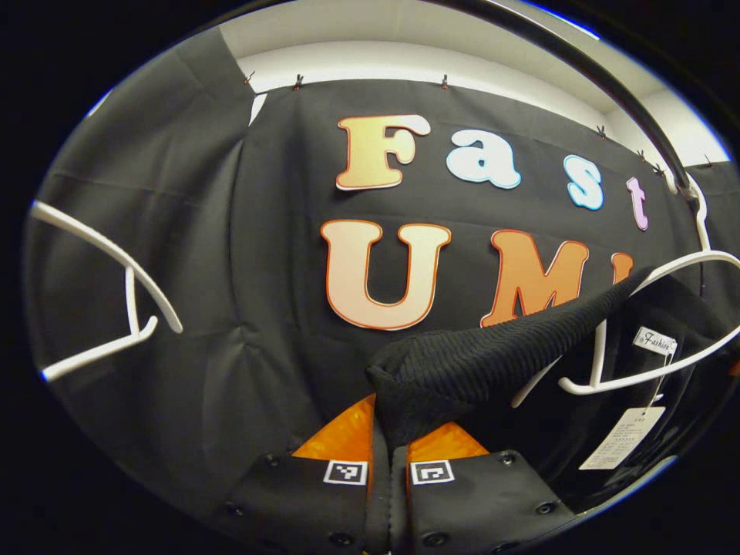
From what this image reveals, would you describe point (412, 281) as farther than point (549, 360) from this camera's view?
Yes

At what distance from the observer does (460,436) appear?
0.276ft

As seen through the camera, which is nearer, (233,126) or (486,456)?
(486,456)

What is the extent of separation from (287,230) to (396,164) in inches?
15.63

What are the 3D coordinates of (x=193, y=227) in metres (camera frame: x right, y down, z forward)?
(-0.471, -0.149, 0.517)

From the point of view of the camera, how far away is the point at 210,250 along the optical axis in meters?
0.574

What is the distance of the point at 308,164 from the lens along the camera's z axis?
0.696 meters

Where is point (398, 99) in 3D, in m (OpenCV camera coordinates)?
(0.083, -0.728, 0.665)

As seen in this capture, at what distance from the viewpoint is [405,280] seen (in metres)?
0.663

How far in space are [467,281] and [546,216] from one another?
1.153 feet

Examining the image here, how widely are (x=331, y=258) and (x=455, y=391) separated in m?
0.603

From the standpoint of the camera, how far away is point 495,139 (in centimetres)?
61.2

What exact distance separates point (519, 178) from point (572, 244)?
0.284m

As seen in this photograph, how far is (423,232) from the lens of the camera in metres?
0.634

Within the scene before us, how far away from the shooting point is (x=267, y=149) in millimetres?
676

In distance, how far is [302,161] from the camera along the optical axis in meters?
0.701

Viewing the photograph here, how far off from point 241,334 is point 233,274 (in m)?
0.201

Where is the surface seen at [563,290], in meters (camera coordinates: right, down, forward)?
(0.558, 0.040, 0.556)

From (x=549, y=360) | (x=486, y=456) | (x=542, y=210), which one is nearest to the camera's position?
(x=486, y=456)

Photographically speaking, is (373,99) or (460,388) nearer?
(460,388)

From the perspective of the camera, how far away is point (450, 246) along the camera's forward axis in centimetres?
63.1

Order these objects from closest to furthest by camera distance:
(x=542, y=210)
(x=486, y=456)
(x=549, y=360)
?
(x=486, y=456) → (x=549, y=360) → (x=542, y=210)
